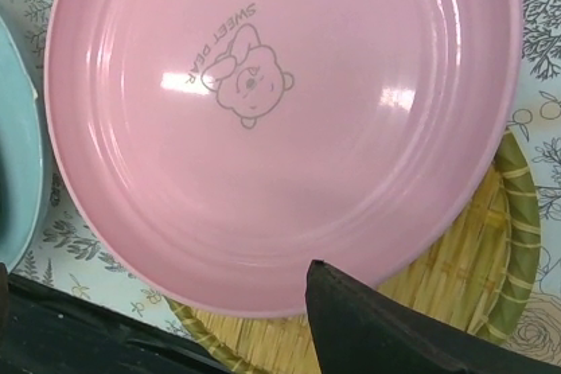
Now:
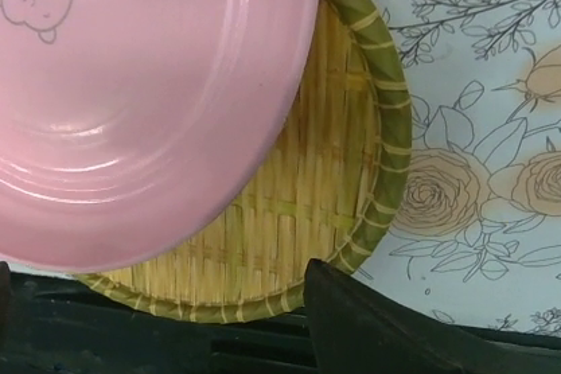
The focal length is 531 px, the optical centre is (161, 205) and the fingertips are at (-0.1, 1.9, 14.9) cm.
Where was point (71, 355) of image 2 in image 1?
out of view
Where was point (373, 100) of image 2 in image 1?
[506, 237]
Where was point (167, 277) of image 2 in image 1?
[270, 349]
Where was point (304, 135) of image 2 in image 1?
[435, 252]
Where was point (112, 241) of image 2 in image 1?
[237, 293]
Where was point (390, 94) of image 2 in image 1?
[524, 235]
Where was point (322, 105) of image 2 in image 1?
[458, 231]
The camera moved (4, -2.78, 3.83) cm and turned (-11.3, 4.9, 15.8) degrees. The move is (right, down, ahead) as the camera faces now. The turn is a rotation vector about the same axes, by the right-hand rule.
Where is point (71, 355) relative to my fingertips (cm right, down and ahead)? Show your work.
Match in image 1: out of view, so can't triangulate
Estimated depth ≈ 34.0 cm
Right of the camera = (x - centre x) * depth / focal length = (71 - 161) * 34.0 / 531 = -5.8 cm
Down from the camera = (y - centre y) * depth / focal length = (355 - 205) * 34.0 / 531 = 9.6 cm
From the fingertips = (right, down, depth) - fingertips = (-5.8, 9.6, 34.0) - (-0.1, 1.9, 14.9) = (-5.7, 7.7, 19.1) cm
Between the fingers? no
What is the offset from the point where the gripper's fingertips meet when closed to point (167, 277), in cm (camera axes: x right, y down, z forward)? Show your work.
Match in image 1: (270, 349)
Lens distortion: small
Corrected for the turn = (270, 349) rotated by (11.3, -4.9, -15.8) degrees = (241, 214)
Disparity in x = 241 - 167 = 74 px
Pixels from centre = 241 - 161 = 80 px
Depth = (focal length * move right - pixels from centre * move ahead) / disparity = (531 * 4 - 80 * 3.83) / 74 = (2124 - 306.4) / 74 = 1817.6 / 74 = 24.6 cm
Right of the camera = (x - centre x) * depth / focal length = (167 - 161) * 24.6 / 531 = 0.3 cm
Down from the camera = (y - centre y) * depth / focal length = (277 - 205) * 24.6 / 531 = 3.3 cm
From the fingertips = (right, down, depth) - fingertips = (0.3, 3.3, 24.6) - (-0.1, 1.9, 14.9) = (0.4, 1.4, 9.7) cm
Between the fingers? no
